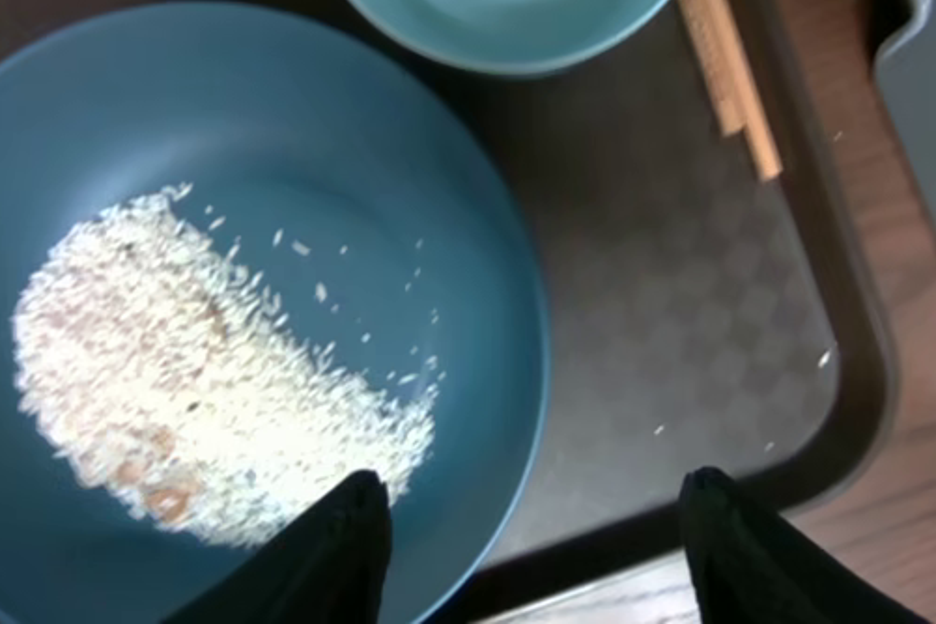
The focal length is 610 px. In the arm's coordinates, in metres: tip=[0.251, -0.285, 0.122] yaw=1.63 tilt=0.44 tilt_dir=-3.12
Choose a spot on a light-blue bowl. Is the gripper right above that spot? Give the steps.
Light-blue bowl: pixel (510, 14)
Going straight down, the gripper lands at: (520, 396)
Error right in the picture: about -0.005 m
Error up in the picture: about 0.129 m
Picture right, in the arm's axes = (cos(yaw), sin(yaw)) = (cos(1.63), sin(1.63)) = (-0.059, 0.998)
Picture up, in the arm's axes = (-sin(yaw), cos(yaw)) = (-0.998, -0.059)
Move = error right * picture right + error up * picture up = -0.005 * (-0.059, 0.998) + 0.129 * (-0.998, -0.059) = (-0.128, -0.013) m
New position = tip + move = (0.251, -0.285) + (-0.128, -0.013) = (0.123, -0.298) m
Length of the move = sqrt((-0.128)^2 + (-0.013)^2) = 0.129 m
Lined up (within 0.02 m)? 0.129 >= 0.02, so no
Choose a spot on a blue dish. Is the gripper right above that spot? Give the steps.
Blue dish: pixel (215, 94)
Going straight down, the gripper lands at: (520, 396)
Error right in the picture: about -0.101 m
Error up in the picture: about 0.094 m
Picture right, in the arm's axes = (cos(yaw), sin(yaw)) = (cos(1.63), sin(1.63)) = (-0.059, 0.998)
Picture up, in the arm's axes = (-sin(yaw), cos(yaw)) = (-0.998, -0.059)
Move = error right * picture right + error up * picture up = -0.101 * (-0.059, 0.998) + 0.094 * (-0.998, -0.059) = (-0.088, -0.106) m
New position = tip + move = (0.251, -0.285) + (-0.088, -0.106) = (0.163, -0.391) m
Length of the move = sqrt((-0.088)^2 + (-0.106)^2) = 0.138 m
Lined up (within 0.02 m)? 0.138 >= 0.02, so no
